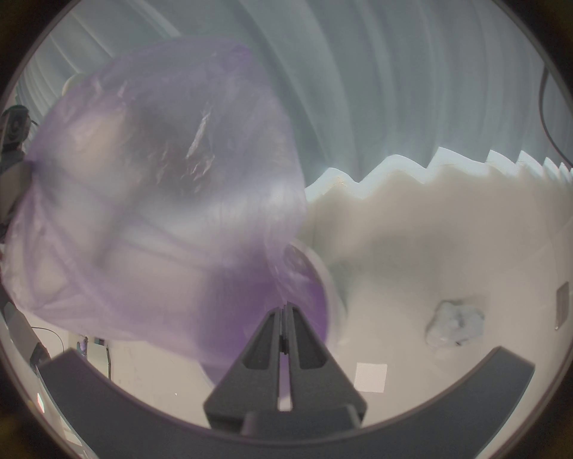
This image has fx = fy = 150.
(1) What's the depth to the surface at (428,251)? Report lengths in m.
Solution: Close to 0.285 m.
(2) Would the surface at (348,190) be more than 0.88 m from the camera in this shot? Answer yes or no.
Solution: No.
(3) distance from camera to the surface at (389,281)? Report lengths in m.
Solution: Depth: 0.305 m.
(4) More than 0.14 m between the camera and the surface at (403,138)? Answer yes or no.
Solution: Yes.
